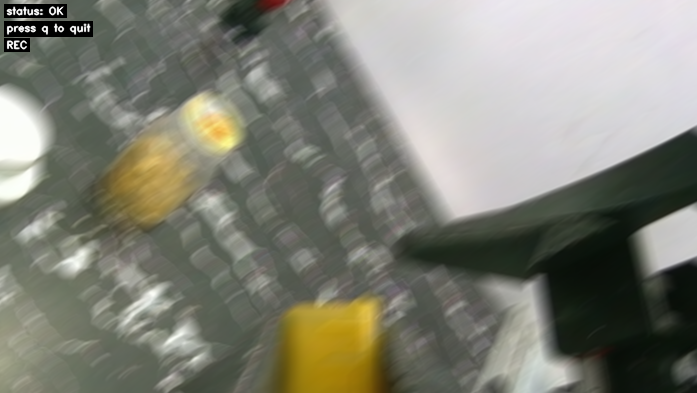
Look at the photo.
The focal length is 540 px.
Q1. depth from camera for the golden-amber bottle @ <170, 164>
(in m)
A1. 0.321

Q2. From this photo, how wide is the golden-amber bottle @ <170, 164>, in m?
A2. 0.048

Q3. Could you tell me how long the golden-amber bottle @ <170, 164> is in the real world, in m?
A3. 0.102

